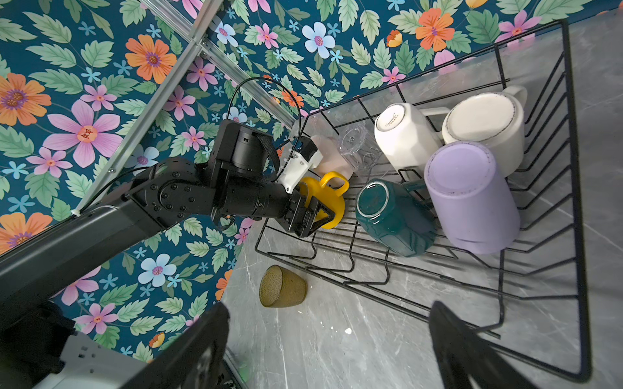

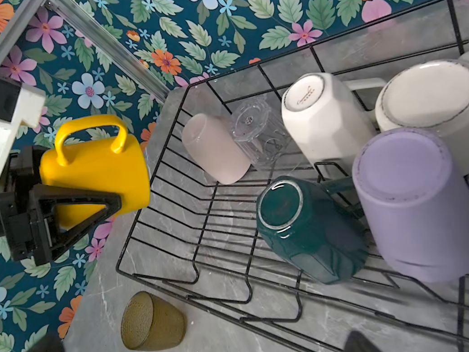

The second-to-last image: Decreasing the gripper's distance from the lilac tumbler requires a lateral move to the right.
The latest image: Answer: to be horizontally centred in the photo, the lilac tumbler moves left.
